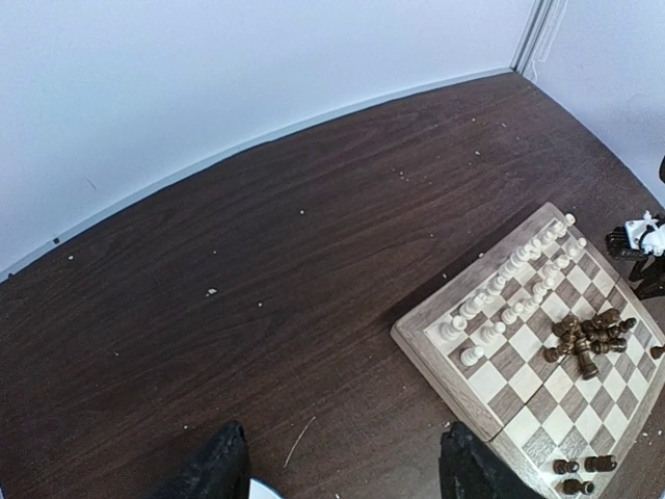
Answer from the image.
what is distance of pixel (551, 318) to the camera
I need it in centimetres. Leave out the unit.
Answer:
32.8
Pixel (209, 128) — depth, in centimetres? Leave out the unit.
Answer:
42.4
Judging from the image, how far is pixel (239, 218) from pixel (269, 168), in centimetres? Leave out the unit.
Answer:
8.5
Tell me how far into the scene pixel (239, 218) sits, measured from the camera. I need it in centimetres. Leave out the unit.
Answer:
39.8
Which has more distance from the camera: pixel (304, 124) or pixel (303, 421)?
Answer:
pixel (304, 124)
